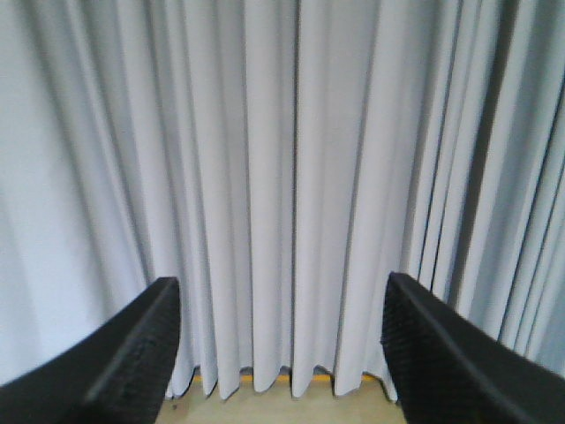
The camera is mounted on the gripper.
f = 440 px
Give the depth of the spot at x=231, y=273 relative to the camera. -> 43.0 inches
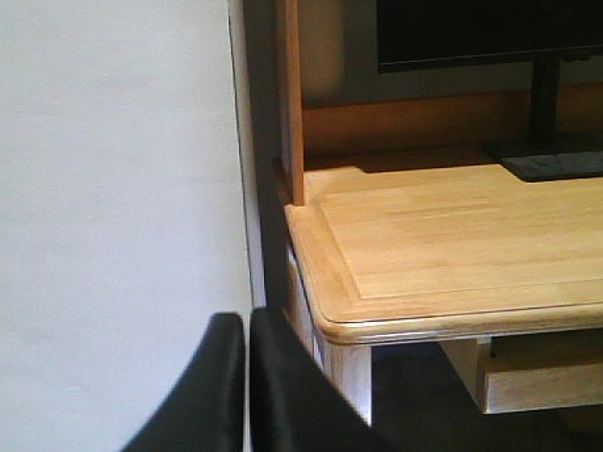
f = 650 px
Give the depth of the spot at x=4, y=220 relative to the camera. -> 31.9 inches
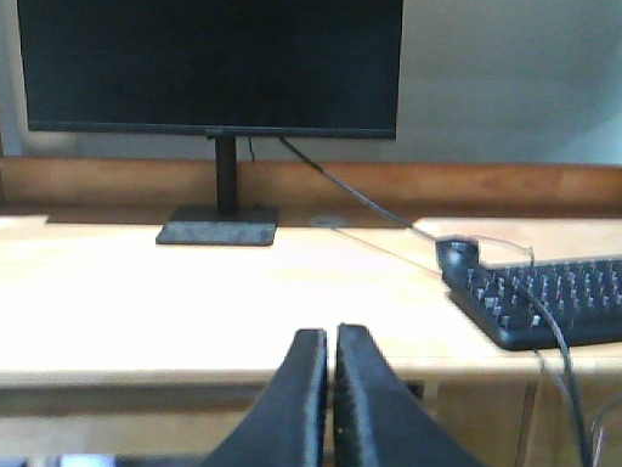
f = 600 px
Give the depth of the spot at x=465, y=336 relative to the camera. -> 25.3 inches
